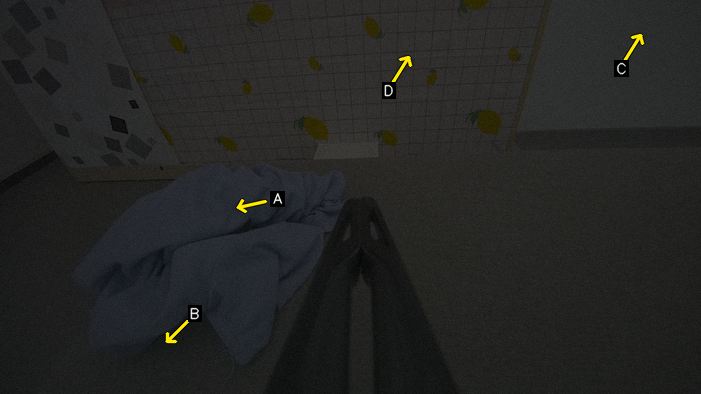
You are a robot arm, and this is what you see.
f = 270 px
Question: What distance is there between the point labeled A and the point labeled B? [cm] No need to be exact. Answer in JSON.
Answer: {"value_cm": 12}

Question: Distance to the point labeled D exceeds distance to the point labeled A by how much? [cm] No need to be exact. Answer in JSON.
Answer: {"value_cm": 49}

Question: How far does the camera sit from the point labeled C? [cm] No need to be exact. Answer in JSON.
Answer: {"value_cm": 81}

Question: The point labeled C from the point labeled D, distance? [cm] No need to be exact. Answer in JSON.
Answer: {"value_cm": 79}

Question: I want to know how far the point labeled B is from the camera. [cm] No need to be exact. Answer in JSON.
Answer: {"value_cm": 22}

